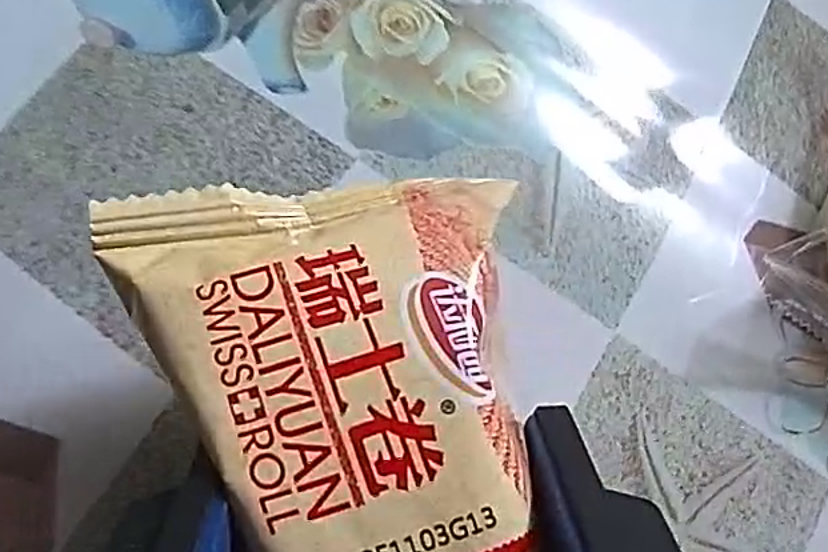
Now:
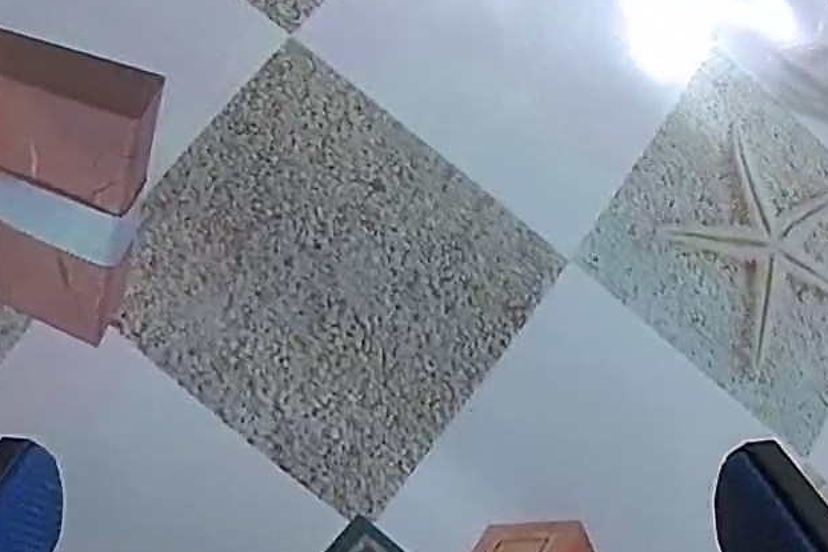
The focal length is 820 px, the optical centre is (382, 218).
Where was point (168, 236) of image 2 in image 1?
out of view
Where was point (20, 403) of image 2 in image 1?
out of view
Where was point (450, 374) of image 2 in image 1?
out of view
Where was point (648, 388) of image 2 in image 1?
out of view
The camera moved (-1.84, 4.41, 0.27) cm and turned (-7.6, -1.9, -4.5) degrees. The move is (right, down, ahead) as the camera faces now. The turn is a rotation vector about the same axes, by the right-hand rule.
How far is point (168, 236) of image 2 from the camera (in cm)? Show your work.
Match in image 1: out of view, so can't triangulate
Depth ≈ 14.1 cm
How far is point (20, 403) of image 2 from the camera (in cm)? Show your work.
Match in image 1: out of view, so can't triangulate
Depth ≈ 12.9 cm
